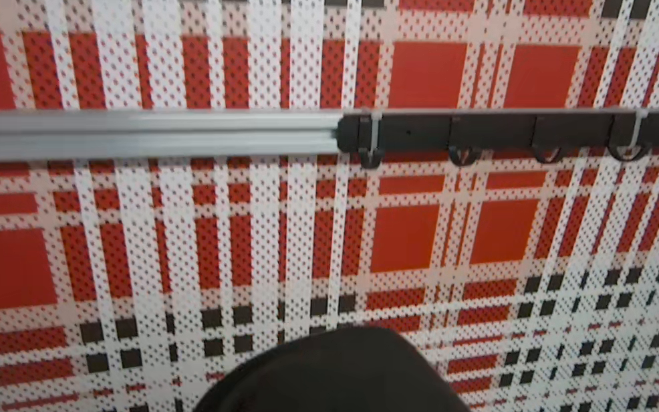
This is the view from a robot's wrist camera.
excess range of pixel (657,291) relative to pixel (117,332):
172 mm
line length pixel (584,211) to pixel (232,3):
419 mm
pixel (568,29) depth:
428 mm
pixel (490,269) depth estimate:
512 mm
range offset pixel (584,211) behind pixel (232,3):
163 mm
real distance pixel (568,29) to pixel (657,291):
360 mm
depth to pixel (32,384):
410 mm
